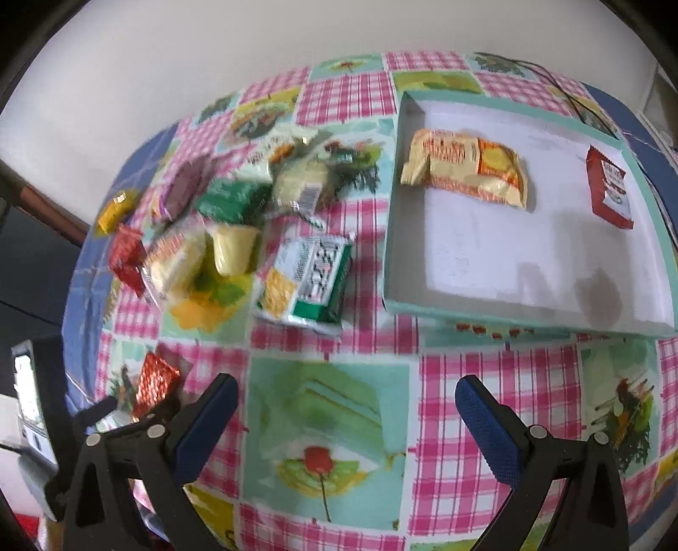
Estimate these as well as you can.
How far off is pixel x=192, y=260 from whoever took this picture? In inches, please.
roughly 7.7 in
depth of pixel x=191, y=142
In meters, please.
roughly 0.360 m
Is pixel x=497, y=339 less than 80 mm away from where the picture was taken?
nope
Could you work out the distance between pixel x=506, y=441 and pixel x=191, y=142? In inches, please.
roughly 20.4 in
